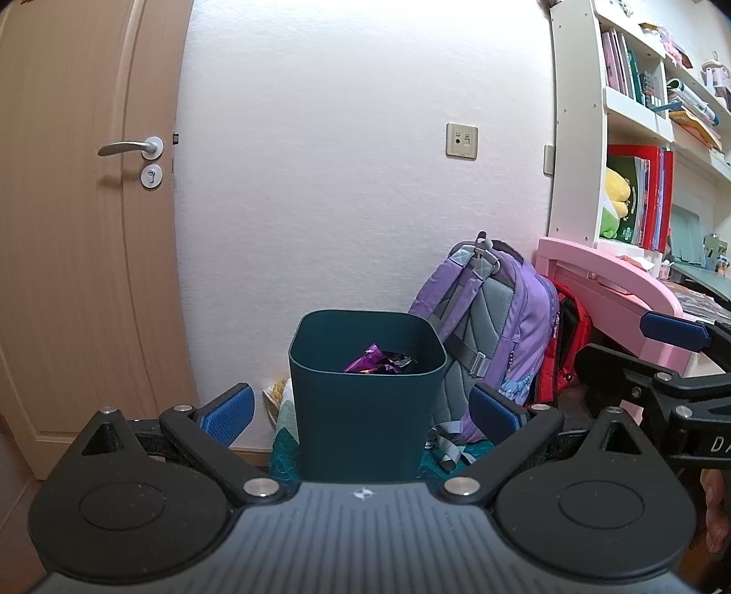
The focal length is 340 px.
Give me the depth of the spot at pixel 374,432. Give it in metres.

0.459 metres

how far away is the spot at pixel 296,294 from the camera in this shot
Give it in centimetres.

86.4 centimetres

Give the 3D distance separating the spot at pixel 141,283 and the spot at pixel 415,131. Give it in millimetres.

747 millimetres

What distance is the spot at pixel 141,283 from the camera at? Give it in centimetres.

68.3 centimetres

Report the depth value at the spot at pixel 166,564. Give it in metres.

0.034 metres

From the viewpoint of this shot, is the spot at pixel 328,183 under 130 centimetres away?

yes

